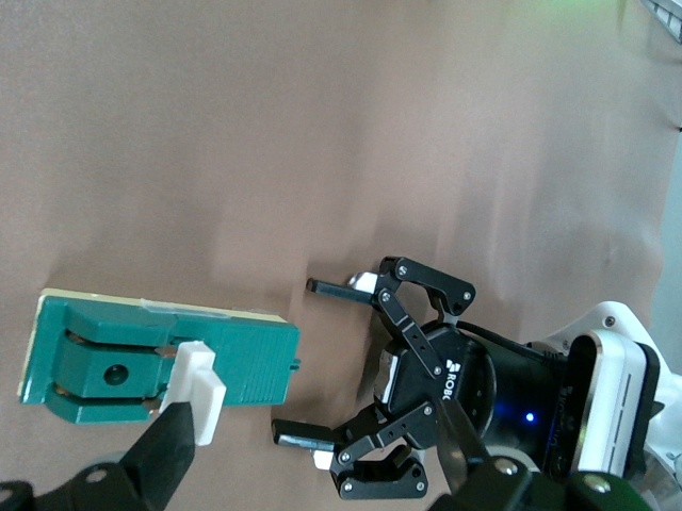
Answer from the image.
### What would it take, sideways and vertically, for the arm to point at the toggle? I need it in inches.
Left by 1.7 in, up by 0.4 in

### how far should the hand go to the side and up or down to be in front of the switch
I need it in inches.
Left by 2.6 in, up by 0.7 in

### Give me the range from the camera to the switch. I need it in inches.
Roughly 6.7 in

